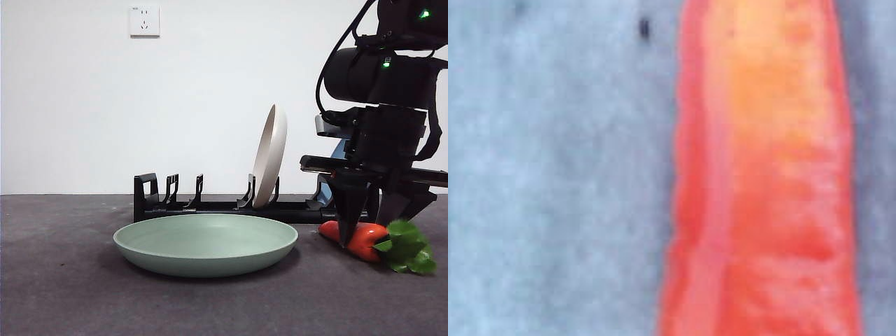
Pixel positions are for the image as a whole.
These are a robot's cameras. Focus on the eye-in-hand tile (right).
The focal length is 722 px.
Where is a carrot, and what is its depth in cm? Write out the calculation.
Position in the image: (755, 254)
Opposite edges: (668, 252), (853, 252)
Size in the image = 853 − 668 = 185 px
Physical size ≈ 2.9 cm
Depth = focal length × physical size / size in the image = 722 × 2.9 / 185 = 11.3 cm
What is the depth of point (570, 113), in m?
0.142
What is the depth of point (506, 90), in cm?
14.3
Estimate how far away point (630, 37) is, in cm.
13.9
